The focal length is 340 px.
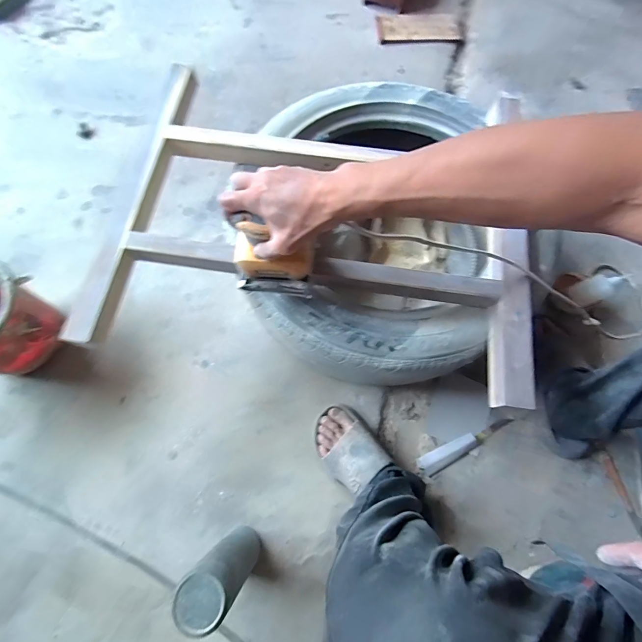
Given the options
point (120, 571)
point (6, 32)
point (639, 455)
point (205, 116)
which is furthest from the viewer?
point (6, 32)

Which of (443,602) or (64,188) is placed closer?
(443,602)

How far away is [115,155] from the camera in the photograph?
2.933 feet

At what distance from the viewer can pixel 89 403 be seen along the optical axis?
2.259ft

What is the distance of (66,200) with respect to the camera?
86.8 centimetres

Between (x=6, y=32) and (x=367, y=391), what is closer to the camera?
(x=367, y=391)

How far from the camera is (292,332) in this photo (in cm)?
53.2

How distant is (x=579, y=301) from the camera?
2.458 ft

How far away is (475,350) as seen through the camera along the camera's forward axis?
0.518 m

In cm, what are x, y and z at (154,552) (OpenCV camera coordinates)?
(-30.0, 41.7, 60.8)

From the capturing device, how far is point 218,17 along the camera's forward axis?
3.597 feet

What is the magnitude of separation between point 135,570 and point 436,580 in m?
0.631

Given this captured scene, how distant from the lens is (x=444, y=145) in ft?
0.906

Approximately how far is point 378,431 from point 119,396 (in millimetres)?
530

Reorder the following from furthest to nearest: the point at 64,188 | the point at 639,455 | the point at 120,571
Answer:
the point at 64,188, the point at 639,455, the point at 120,571

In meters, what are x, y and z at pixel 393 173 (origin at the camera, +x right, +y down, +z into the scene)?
(0.064, -0.129, 0.297)

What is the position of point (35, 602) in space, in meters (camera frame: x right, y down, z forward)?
(-0.496, 0.489, 0.585)

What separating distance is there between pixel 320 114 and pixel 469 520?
2.709 ft

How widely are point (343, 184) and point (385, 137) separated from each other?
1.517 ft

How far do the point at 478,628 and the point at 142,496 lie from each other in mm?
650

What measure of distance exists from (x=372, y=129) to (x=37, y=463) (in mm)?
946

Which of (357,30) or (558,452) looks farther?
(357,30)

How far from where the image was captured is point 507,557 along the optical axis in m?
0.593
